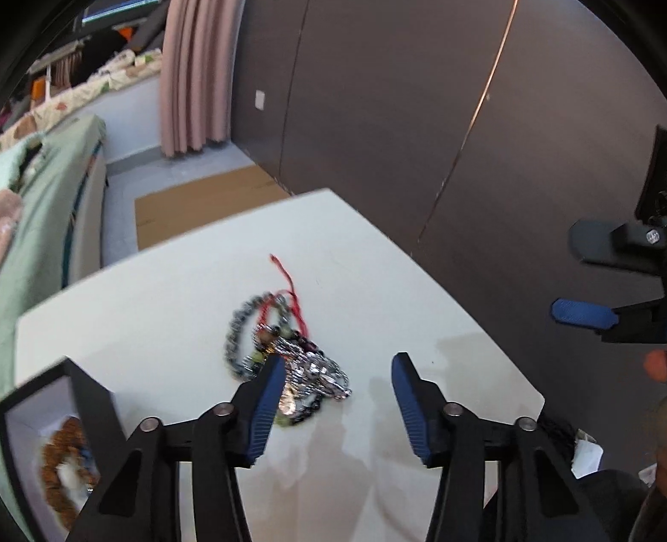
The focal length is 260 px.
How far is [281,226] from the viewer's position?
0.281m

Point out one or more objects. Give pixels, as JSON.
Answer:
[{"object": "brown bead bracelet", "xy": [57, 467]}]

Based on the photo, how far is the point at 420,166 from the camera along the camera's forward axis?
59.2cm

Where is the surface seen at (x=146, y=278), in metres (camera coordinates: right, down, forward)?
(-0.176, 0.004, 0.201)

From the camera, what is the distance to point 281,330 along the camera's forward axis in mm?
191

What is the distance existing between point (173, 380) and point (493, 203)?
605mm

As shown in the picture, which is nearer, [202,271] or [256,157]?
[202,271]

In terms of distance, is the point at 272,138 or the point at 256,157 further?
the point at 256,157

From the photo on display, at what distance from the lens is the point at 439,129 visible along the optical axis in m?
0.510

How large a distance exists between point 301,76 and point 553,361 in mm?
1189

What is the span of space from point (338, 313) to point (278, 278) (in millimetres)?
63

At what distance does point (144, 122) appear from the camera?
104.5 cm

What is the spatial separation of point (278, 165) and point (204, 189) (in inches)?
14.37

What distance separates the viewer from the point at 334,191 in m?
0.895

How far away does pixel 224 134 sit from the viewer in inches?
54.55

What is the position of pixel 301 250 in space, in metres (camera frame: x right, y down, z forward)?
(-0.032, -0.020, 0.260)

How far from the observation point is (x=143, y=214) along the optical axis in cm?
91.5
